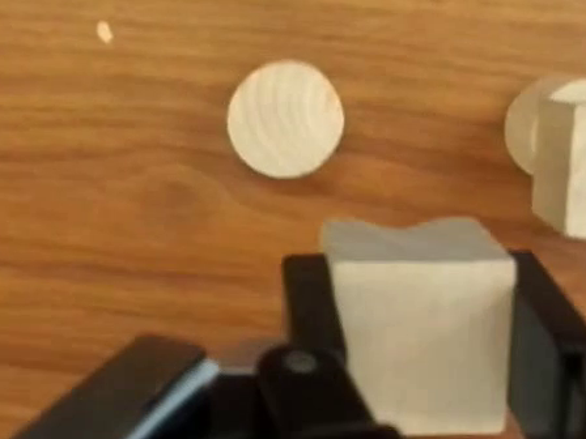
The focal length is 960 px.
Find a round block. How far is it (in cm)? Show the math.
Position in the image: (287, 105)
Edge pixels: (243, 161), (326, 79)
Apparent size = sqrt((326 - 243)^2 + (161 - 79)^2) = 117 px
Physical size ≈ 3.0 cm
Depth = focal length * physical size / apparent size = 960 * 3.0 / 117 = 24.6 cm
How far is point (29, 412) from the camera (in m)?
0.296
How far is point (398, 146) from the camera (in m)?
0.275
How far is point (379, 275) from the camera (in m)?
0.162
